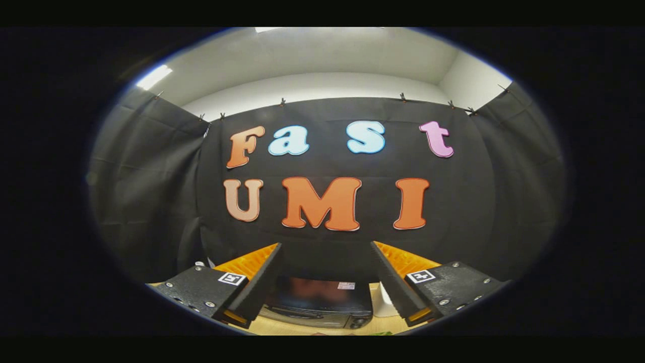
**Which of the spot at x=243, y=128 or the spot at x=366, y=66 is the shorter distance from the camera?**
the spot at x=243, y=128

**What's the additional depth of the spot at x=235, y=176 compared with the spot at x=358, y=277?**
approximately 6.3 inches

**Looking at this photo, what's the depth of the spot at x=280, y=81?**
approximately 68.0 inches

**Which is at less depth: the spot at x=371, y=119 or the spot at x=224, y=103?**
the spot at x=371, y=119

